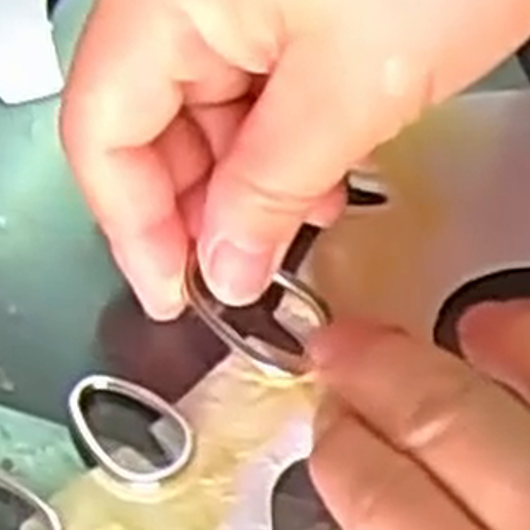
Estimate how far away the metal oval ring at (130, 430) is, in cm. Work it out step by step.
Opposite edges: (72, 432), (193, 432)
True size ≈ 2.4 cm
Apparent size = 193 − 72 = 121 px
Focal length ≈ 1350 px
Depth = focal length × true size / apparent size = 1350 × 2.4 / 121 = 26.8 cm
